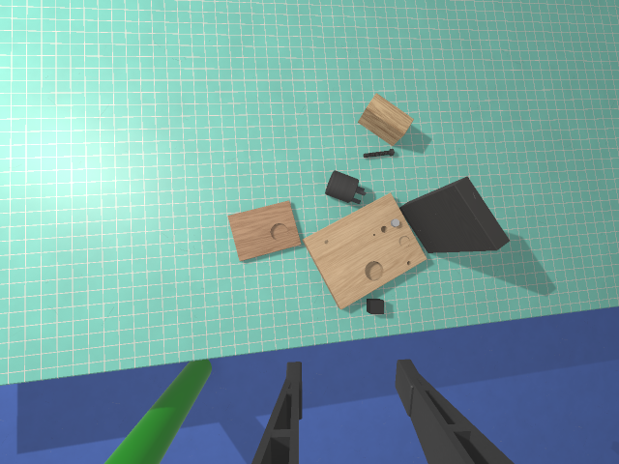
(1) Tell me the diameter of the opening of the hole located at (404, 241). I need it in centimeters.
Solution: Approx. 2 cm
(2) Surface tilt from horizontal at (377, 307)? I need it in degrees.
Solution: Approx. 0°
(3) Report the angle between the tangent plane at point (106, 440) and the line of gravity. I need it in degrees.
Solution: Approx. 90°
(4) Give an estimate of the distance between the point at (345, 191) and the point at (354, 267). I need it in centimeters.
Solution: Approx. 12 cm
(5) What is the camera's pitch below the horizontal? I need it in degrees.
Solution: Approx. 81°
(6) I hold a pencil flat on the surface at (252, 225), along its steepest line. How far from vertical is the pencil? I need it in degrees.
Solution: Approx. 90°
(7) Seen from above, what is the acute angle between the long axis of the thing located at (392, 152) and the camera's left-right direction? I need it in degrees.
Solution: Approx. 10°
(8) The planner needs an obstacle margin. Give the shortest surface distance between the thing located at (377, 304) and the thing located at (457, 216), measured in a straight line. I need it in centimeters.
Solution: Approx. 12 cm
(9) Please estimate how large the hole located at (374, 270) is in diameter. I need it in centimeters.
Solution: Approx. 3 cm
